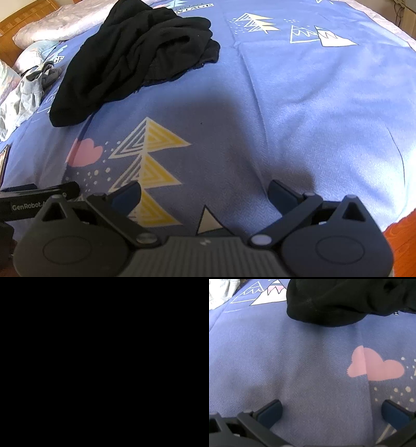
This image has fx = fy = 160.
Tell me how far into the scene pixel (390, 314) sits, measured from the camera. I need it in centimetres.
20.8cm
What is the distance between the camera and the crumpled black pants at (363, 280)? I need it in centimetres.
15.2cm
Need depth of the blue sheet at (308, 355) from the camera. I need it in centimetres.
17.8cm
